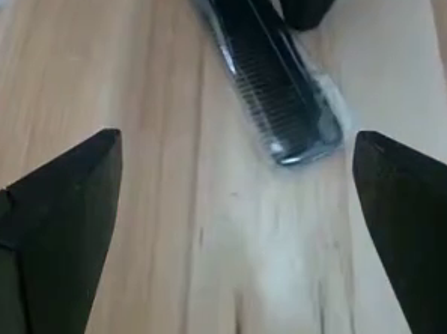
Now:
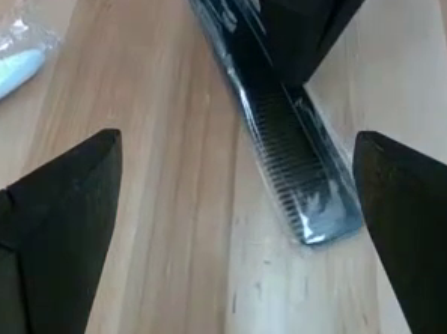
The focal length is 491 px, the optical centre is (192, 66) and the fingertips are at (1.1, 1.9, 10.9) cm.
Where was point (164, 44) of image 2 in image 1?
out of view
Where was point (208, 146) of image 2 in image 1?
[173, 81]
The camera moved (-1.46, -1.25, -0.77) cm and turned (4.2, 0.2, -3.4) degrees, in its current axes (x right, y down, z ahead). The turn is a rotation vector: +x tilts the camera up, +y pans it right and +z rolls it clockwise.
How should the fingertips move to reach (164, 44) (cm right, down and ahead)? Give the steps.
Same point in image 1: out of view, so can't triangulate
Depth by eye ≈ 20.9 cm
Right of the camera = (x - centre x) × depth / focal length = (164 - 192) × 20.9 / 491 = -1.2 cm
Down from the camera = (y - centre y) × depth / focal length = (44 - 66) × 20.9 / 491 = -0.9 cm
Offset = (right, down, depth) - fingertips = (-1.2, -0.9, 20.9) - (1.1, 1.9, 10.9) = (-2.3, -2.8, 10.0) cm
If I closed now, would that point be between the fingertips? no
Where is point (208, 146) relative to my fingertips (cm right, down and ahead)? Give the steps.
Same point in image 1: (173, 81)
Lens distortion: small
Corrected for the turn = (173, 81) rotated by (-4.2, -0.2, 3.4) degrees = (169, 116)
Shift in x = 169 - 208 = -39 px
Pixels from centre = 169 - 192 = -23 px
Depth = (focal length × move right - pixels from centre × move ahead) / shift = (491 × (-1.46) - (-23) × (-0.77)) / (-39) = (-716.86 - 17.71) / (-39) = -734.57 / (-39) = 18.8 cm
Right of the camera = (x - centre x) × depth / focal length = (208 - 192) × 18.8 / 491 = 0.6 cm
Down from the camera = (y - centre y) × depth / focal length = (146 - 66) × 18.8 / 491 = 3.1 cm
Offset = (right, down, depth) - fingertips = (0.6, 3.1, 18.8) - (1.1, 1.9, 10.9) = (-0.5, 1.2, 7.9) cm
If I closed now, would that point be between the fingertips? no
